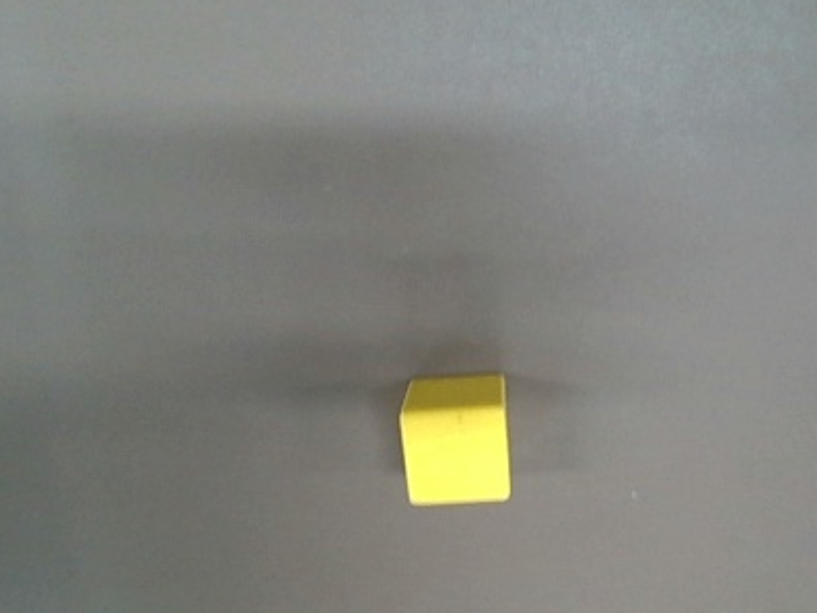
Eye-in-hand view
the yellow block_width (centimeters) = 5.2
